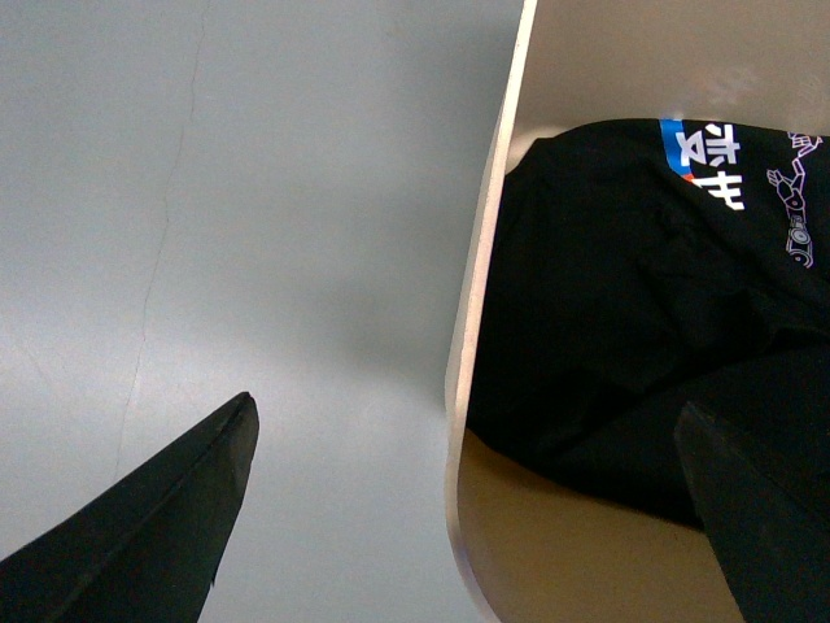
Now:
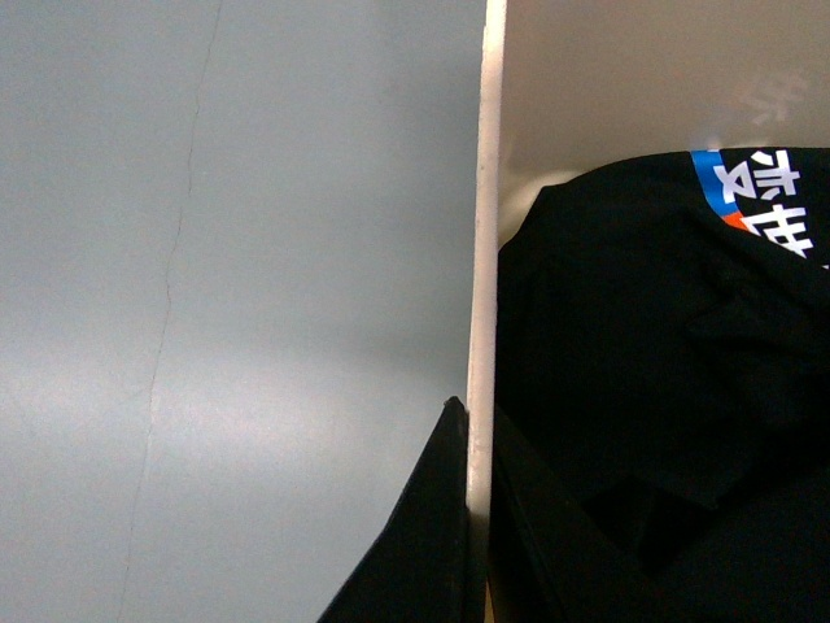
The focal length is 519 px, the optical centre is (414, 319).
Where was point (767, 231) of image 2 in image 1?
[710, 192]
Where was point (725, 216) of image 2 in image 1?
[680, 175]
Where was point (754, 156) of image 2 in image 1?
[707, 127]
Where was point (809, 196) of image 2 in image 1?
[746, 165]
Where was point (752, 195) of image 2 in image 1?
[703, 161]
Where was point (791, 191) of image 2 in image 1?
[733, 160]
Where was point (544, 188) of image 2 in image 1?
[537, 140]
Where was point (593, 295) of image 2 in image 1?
[569, 225]
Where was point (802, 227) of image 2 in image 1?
[737, 192]
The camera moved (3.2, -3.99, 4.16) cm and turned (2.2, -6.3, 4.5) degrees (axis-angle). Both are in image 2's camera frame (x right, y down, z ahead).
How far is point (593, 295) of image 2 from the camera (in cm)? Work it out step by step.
Match in image 1: (569, 225)
Lens distortion: small
Corrected for the turn = (569, 225) rotated by (-2.2, 6.3, -4.5) degrees = (625, 228)
Disparity in y = 228 - 295 = -67 px
Pixels from centre = 228 - 319 = -91 px
Depth = (focal length × move down - pixels from centre × move ahead) / disparity = (519 × (-3.99) - (-91) × 4.16) / (-67) = (-2070.81 - (-378.56)) / (-67) = -1692.25 / (-67) = 25.3 cm
